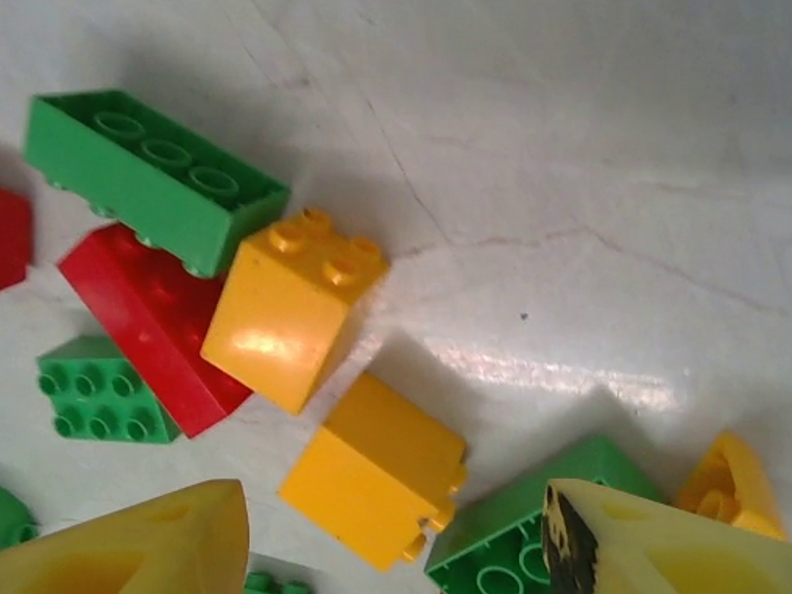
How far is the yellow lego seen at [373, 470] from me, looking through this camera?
The camera is 0.161 m from the yellow lego seen at [373, 470].
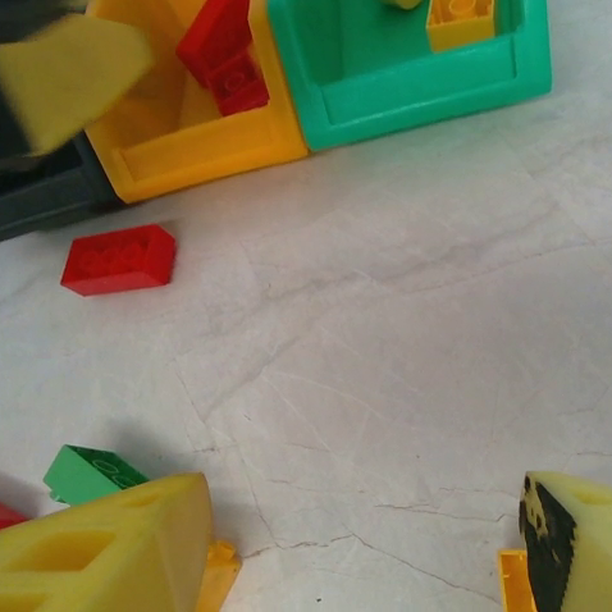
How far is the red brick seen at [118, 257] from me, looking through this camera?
The camera is 0.292 m from the red brick seen at [118, 257].
